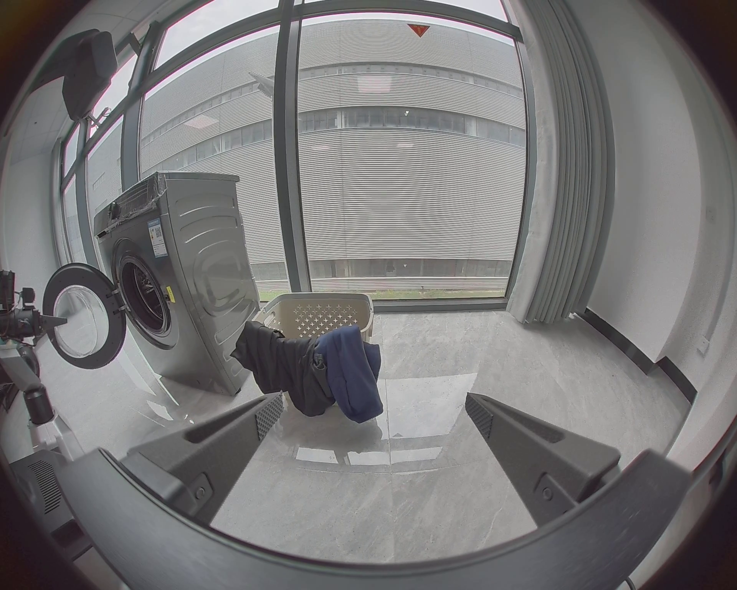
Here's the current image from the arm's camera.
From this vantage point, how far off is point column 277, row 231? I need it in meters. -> ~1.126m.
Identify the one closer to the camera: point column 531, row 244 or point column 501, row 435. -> Point column 501, row 435.
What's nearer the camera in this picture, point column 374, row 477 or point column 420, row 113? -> Point column 374, row 477.
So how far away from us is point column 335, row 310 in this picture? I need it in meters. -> ~0.770m.
